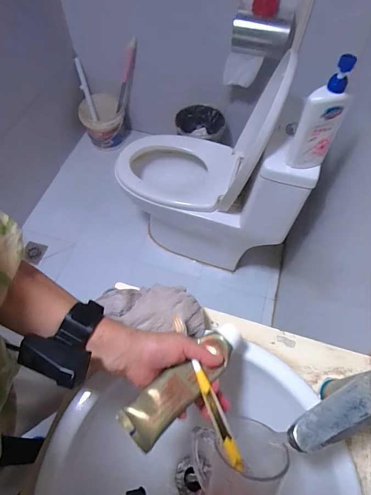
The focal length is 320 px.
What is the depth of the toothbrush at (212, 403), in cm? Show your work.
Edges: (177, 316), (239, 470)
Real span across the line of sight ~ 19.6 cm
Span in the image = sqrt((239 - 177)**2 + (470 - 316)**2) = 166 px
Distance from the camera = focal length * real span / span in the image = 320 * 19.6 / 166 = 37.8 cm
